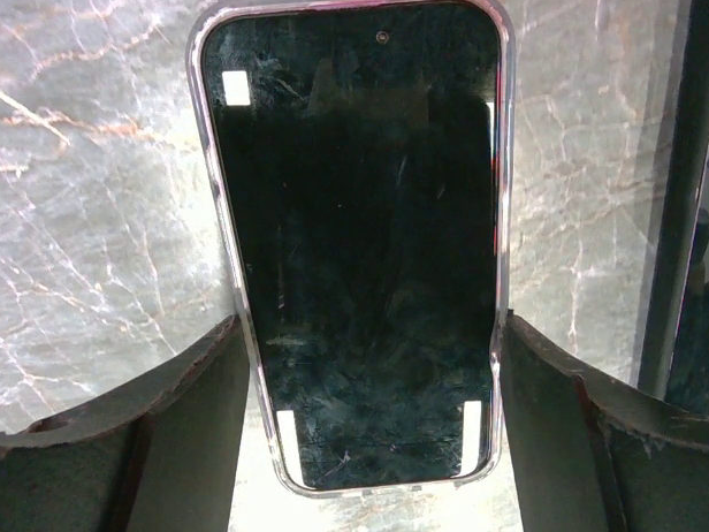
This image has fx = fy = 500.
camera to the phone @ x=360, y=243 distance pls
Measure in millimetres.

136 mm.

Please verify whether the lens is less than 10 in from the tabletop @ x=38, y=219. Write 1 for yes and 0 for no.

1

